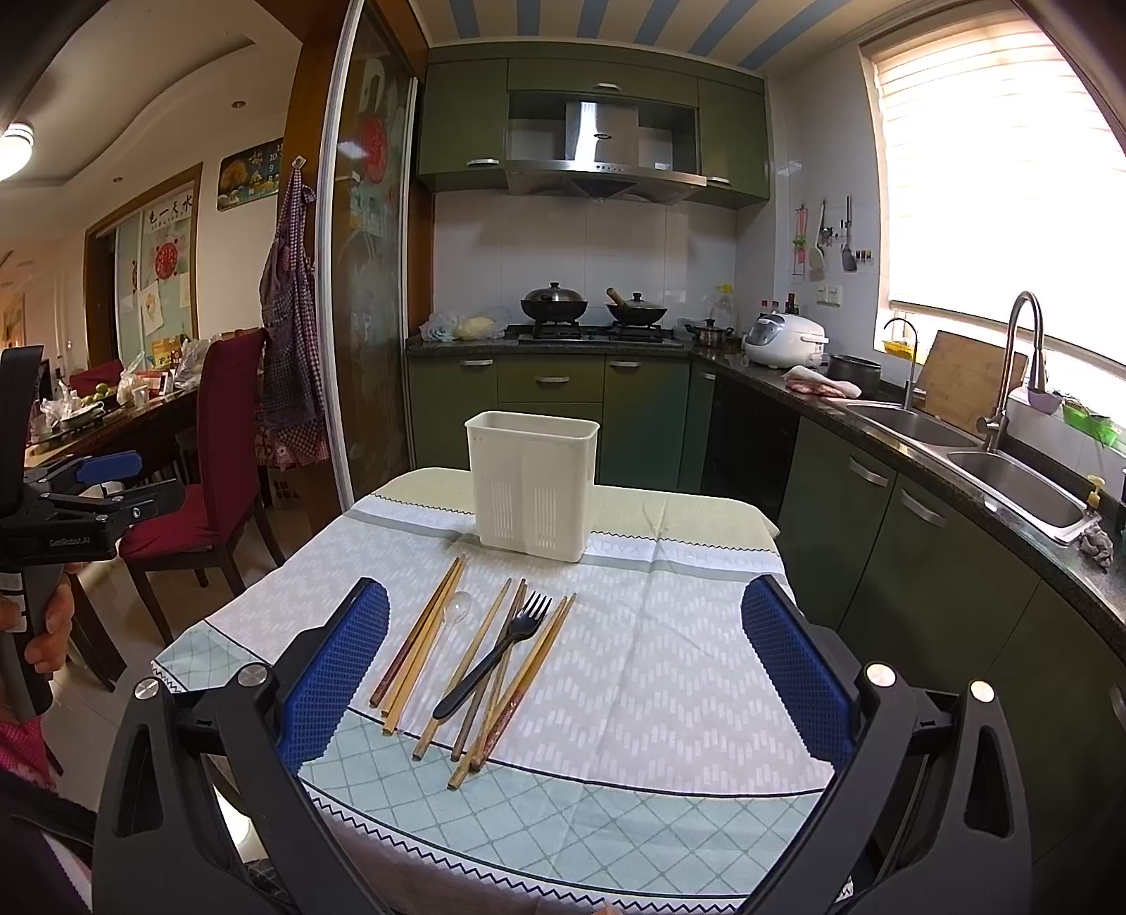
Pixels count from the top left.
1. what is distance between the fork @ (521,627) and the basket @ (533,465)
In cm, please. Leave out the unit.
17
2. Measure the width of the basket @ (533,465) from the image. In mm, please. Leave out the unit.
142
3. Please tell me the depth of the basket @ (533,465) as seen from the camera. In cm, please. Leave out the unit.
47
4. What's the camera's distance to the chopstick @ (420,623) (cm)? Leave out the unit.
40
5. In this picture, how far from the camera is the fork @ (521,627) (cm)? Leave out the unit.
40
